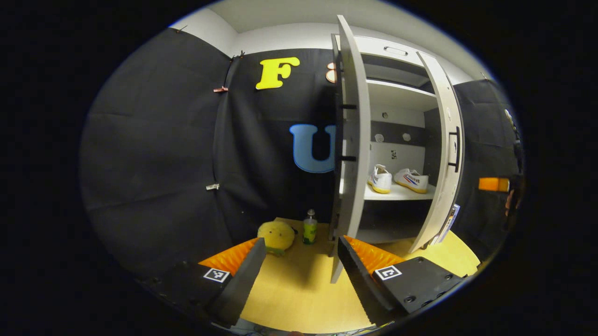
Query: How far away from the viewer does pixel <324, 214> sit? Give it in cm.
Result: 85.5 cm
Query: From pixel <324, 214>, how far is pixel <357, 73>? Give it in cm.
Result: 83.3 cm
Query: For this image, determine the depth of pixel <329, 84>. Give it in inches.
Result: 29.2 in
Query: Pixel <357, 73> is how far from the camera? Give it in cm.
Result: 17.4 cm
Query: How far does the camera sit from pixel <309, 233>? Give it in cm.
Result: 62.2 cm
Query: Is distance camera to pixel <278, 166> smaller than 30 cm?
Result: Nope
